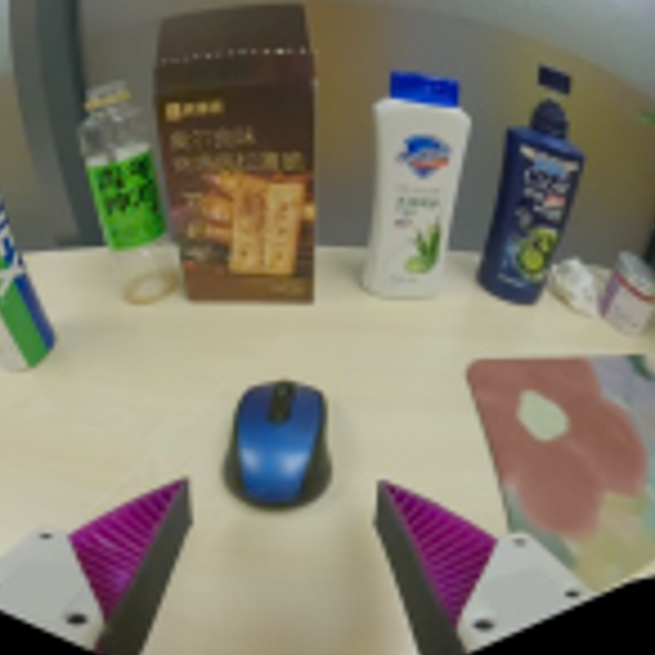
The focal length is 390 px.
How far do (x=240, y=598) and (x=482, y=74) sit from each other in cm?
56.5

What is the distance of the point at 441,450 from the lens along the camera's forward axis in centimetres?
24.5

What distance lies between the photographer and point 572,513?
0.200m

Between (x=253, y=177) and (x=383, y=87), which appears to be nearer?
(x=253, y=177)

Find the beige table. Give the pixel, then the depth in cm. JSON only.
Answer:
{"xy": [51, 401], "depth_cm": 25.5}

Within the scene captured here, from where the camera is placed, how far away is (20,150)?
43.8 cm

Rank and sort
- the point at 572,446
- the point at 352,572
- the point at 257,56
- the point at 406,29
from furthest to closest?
the point at 406,29 > the point at 572,446 > the point at 257,56 > the point at 352,572

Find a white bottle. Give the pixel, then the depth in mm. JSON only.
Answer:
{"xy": [419, 186], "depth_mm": 295}

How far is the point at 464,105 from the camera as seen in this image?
0.419 metres

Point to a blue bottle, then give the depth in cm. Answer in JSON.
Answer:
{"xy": [536, 190], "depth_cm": 29.5}

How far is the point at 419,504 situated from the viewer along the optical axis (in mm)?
136

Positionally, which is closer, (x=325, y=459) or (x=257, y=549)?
(x=257, y=549)

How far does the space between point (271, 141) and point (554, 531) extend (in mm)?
327

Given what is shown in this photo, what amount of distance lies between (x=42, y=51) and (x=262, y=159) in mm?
364

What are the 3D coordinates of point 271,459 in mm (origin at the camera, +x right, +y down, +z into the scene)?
(-28, 69, 196)

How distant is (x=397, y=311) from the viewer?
354 millimetres

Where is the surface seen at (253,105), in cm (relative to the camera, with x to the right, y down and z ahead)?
(-4.7, -15.6, 24.0)

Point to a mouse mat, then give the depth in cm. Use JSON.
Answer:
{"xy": [580, 441], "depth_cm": 24.3}

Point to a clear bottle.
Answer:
[123,195]

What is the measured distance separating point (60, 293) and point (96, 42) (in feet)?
1.134

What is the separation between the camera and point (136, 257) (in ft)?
1.046

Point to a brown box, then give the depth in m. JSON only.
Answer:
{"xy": [235, 159], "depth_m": 0.267}

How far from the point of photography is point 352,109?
0.433 meters
